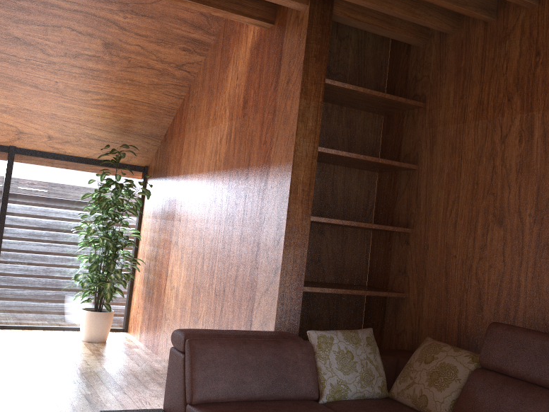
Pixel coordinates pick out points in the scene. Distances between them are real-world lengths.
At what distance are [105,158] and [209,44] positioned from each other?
170 cm

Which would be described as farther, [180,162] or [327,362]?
[180,162]

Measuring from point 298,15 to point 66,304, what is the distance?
3586mm

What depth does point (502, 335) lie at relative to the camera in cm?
269

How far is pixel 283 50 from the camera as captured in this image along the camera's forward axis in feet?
11.8

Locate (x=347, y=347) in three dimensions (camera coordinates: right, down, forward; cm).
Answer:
(35, 68, 304)

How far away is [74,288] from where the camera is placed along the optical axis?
576 cm

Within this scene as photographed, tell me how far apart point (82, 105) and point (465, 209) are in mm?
3296

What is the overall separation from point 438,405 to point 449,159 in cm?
136

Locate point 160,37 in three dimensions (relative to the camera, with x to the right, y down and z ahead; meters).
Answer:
(-0.84, -1.25, 4.64)

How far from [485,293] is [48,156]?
160 inches

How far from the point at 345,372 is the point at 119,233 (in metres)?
2.90

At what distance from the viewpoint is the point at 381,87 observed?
4074mm

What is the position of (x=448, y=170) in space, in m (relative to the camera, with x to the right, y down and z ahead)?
(0.97, -0.20, 3.45)

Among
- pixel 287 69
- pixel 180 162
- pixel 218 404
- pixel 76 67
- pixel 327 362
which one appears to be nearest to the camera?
pixel 218 404

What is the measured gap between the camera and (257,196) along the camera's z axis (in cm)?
368

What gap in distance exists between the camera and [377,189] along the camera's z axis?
4.05 meters

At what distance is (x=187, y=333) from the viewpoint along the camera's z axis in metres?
2.85

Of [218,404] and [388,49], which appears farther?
[388,49]

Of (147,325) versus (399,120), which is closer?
(399,120)

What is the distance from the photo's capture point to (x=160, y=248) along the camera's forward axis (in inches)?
210

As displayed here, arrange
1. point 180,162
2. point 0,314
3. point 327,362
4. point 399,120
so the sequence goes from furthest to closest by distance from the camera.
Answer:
point 0,314 > point 180,162 > point 399,120 > point 327,362

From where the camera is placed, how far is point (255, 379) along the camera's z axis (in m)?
2.78
